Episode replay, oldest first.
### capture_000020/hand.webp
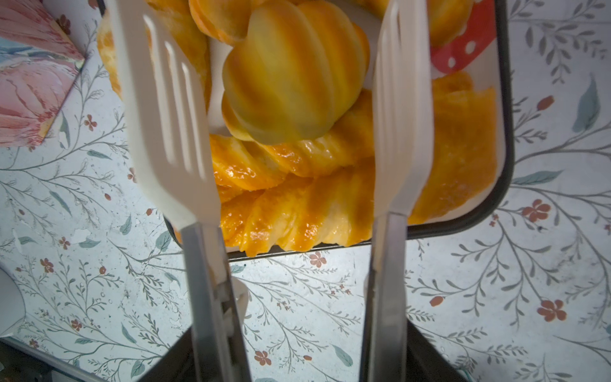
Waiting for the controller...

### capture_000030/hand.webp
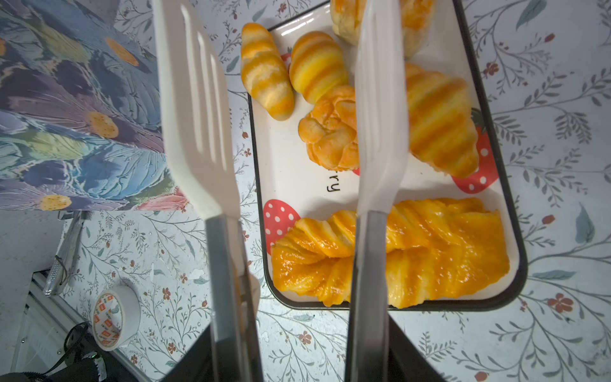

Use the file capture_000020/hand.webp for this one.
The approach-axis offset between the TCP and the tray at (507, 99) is 7.4 cm.
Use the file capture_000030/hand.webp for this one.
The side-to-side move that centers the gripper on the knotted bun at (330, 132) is 3.2 cm right.
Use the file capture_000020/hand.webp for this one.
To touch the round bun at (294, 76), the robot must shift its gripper 0.3 cm left, 8.6 cm up and 4.3 cm forward.
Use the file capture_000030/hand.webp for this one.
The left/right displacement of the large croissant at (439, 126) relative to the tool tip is 12.8 cm right.
